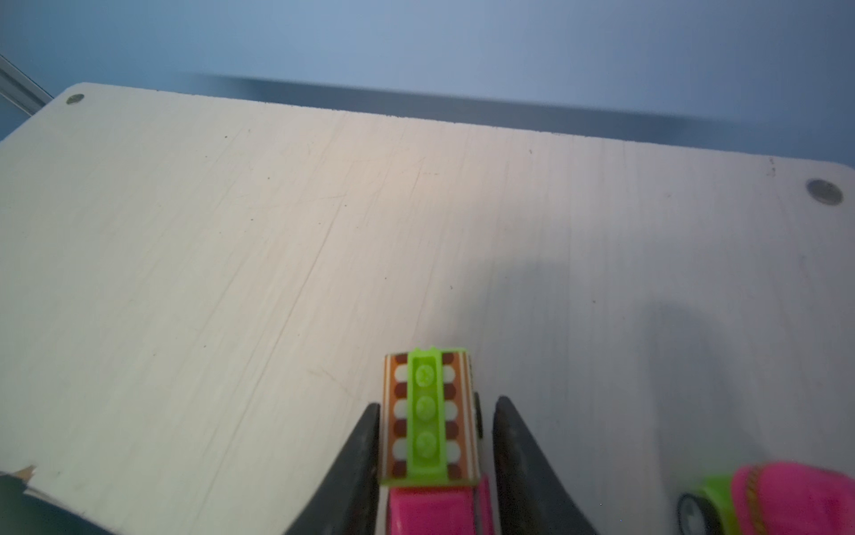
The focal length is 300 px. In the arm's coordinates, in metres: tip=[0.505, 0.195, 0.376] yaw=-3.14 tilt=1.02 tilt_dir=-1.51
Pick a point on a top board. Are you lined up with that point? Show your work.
Top board: pixel (277, 232)
Where the gripper would land, going straight down: (425, 418)
Error right in the image ~ -0.075 m
Error up in the image ~ 0.078 m
Image right, in the arm's axes = (cos(yaw), sin(yaw)) = (cos(-3.14), sin(-3.14)) = (-1.000, -0.002)
Image up, in the arm's axes = (-sin(yaw), cos(yaw)) = (0.002, -1.000)
Move = error right * image right + error up * image up = -0.075 * (-1.000, -0.002) + 0.078 * (0.002, -1.000) = (0.075, -0.078) m
Target = tip + move = (0.505, 0.195) + (0.075, -0.078) = (0.580, 0.117) m
Distance to move = sqrt(0.075**2 + (-0.078)**2) = 0.108 m
Lined up (within 0.02 m)? 0.108 >= 0.02, so no
